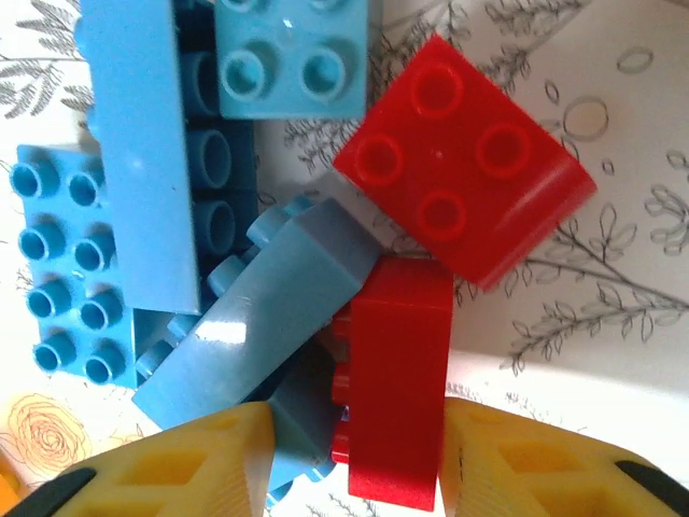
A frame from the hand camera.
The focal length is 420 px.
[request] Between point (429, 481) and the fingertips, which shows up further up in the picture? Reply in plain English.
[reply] The fingertips are further up in the picture.
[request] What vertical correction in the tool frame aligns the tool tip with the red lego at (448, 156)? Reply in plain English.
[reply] Relative to where the jaws point in the wrist view, the red lego at (448, 156) is 55 millimetres up.
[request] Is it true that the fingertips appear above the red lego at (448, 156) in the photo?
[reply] No.
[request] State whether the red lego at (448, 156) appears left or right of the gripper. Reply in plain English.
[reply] From the hand's current position, the red lego at (448, 156) is to the right.
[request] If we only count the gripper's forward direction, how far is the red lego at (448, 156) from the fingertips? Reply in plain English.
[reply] Ignoring sideways offset, the red lego at (448, 156) is ahead of the fingertips along the approach axis by 12 millimetres.
